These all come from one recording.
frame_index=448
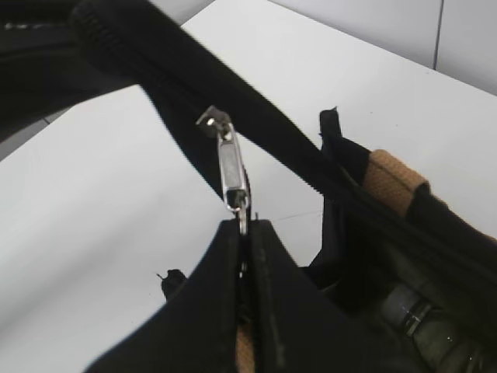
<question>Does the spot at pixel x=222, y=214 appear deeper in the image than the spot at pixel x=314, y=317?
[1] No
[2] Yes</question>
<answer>2</answer>
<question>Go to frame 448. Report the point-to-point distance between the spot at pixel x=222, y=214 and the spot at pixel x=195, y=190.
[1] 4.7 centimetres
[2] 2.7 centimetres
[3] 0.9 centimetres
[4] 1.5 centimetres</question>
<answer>1</answer>
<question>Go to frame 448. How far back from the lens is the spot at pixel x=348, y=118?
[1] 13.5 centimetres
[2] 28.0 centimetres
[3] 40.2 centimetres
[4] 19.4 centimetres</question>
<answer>3</answer>
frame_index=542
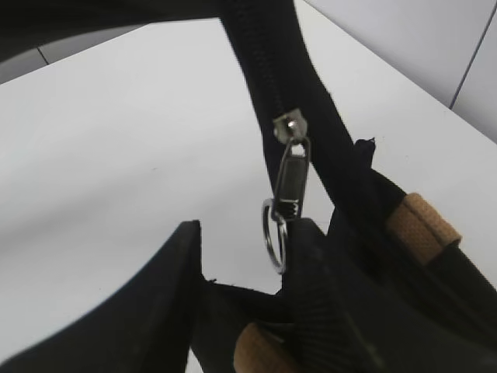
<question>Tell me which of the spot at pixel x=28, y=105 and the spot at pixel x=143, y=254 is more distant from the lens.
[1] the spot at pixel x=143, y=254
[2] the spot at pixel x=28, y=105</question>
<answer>2</answer>
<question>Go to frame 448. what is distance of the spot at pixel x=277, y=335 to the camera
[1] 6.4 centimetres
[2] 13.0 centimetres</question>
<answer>1</answer>
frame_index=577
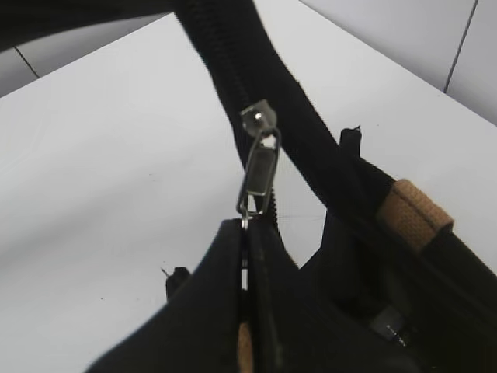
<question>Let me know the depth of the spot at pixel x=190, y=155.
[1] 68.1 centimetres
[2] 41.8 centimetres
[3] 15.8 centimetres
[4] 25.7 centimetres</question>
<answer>2</answer>
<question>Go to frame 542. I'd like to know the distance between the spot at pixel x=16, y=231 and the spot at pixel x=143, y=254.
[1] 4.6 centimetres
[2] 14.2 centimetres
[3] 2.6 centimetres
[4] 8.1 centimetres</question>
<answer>2</answer>
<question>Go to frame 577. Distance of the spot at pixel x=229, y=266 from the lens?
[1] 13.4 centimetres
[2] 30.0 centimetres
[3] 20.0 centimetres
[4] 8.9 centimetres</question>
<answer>4</answer>
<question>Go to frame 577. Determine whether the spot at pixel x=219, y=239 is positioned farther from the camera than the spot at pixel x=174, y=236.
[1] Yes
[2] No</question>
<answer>2</answer>
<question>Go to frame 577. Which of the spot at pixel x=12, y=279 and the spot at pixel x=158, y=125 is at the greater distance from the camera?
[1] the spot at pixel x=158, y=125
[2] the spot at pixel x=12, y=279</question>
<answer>1</answer>
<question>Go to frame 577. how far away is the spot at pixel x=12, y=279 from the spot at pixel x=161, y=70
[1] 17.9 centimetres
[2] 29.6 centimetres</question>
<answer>2</answer>
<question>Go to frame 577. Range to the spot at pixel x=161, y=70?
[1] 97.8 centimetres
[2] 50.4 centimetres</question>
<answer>2</answer>
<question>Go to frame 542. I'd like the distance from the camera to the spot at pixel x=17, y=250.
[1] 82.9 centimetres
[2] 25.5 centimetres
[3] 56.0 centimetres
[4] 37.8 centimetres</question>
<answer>4</answer>
